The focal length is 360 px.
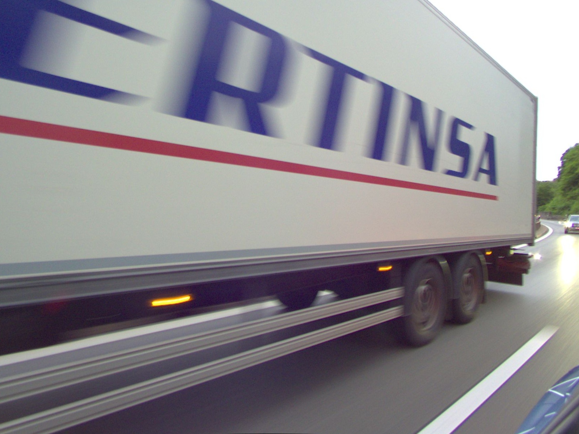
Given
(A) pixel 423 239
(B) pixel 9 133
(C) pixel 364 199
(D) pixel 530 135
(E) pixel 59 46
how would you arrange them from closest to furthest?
(B) pixel 9 133 < (E) pixel 59 46 < (C) pixel 364 199 < (A) pixel 423 239 < (D) pixel 530 135

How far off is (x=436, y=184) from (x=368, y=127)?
4.79 ft

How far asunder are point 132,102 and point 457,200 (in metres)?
4.19

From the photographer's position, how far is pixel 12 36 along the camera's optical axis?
4.80 feet

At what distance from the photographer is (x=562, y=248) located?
17410mm

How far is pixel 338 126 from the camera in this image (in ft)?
10.00

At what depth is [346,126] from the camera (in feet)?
10.2

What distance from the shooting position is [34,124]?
1.54 meters

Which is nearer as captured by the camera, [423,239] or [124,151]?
[124,151]

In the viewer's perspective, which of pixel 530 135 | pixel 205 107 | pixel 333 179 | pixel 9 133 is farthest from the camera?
pixel 530 135

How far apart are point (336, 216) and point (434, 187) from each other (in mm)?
1775

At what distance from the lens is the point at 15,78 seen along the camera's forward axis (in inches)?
58.2

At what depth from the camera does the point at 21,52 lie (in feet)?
4.87

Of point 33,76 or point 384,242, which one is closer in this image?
point 33,76

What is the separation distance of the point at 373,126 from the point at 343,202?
832 millimetres

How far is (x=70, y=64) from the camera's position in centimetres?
163

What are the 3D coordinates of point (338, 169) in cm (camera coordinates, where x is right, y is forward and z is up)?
(41, 308, 39)

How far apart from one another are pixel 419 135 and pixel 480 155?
181 centimetres

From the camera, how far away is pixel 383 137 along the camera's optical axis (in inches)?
139

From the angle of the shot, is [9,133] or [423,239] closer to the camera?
[9,133]

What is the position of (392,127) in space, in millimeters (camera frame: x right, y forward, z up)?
(1022, 3626, 862)

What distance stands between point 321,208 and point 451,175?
2440mm

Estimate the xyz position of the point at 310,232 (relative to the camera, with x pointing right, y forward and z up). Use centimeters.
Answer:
(17, 286, -12)
